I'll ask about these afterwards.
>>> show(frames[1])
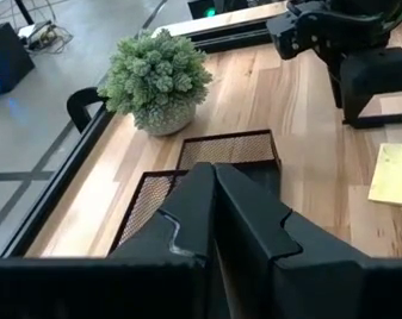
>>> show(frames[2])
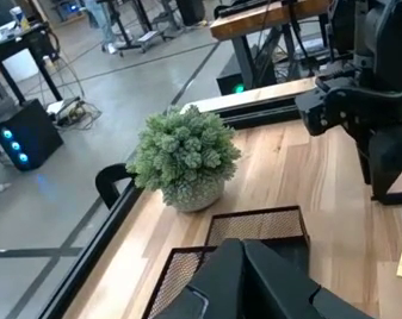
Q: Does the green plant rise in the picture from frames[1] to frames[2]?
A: no
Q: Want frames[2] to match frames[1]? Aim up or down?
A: down
